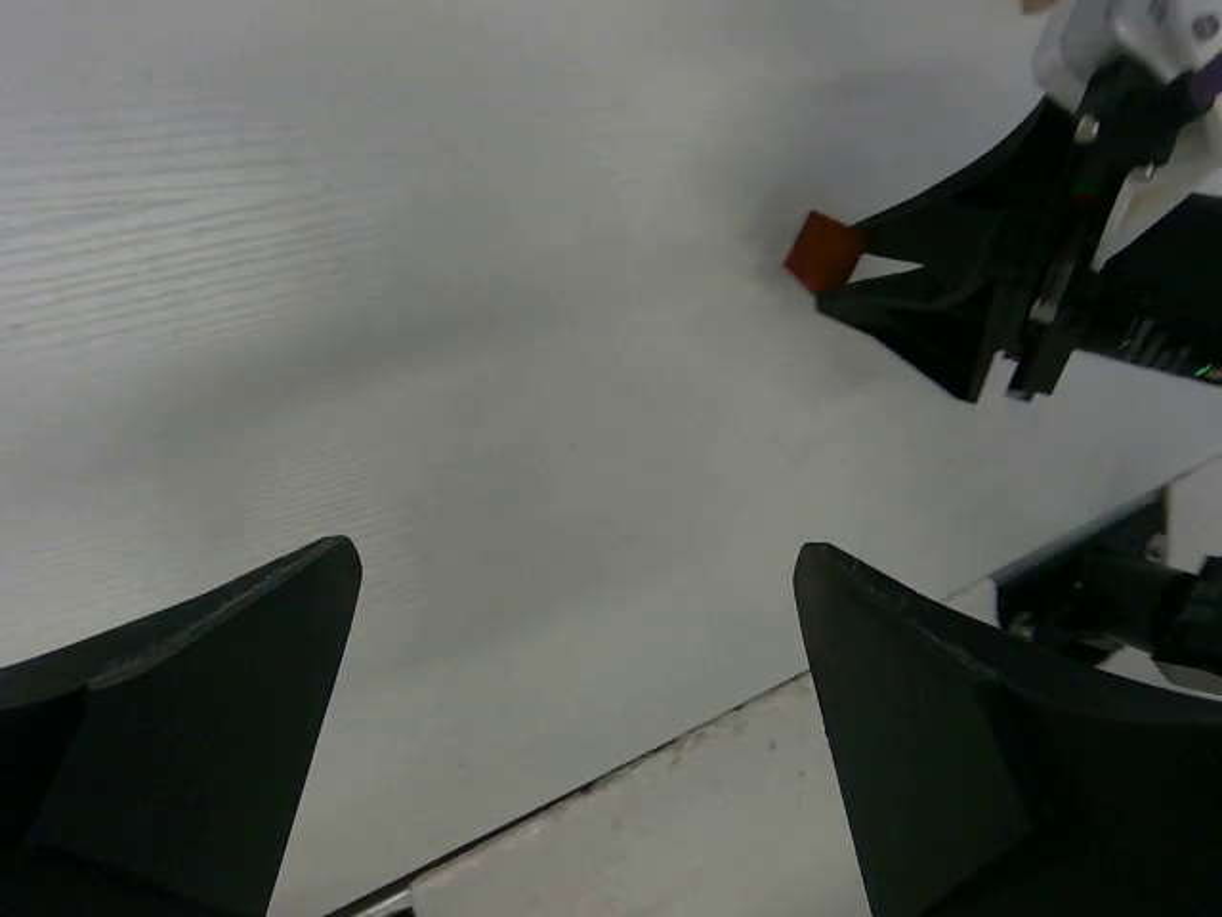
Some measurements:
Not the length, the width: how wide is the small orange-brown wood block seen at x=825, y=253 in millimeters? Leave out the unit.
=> 28
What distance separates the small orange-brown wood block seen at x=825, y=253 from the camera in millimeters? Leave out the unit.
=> 329
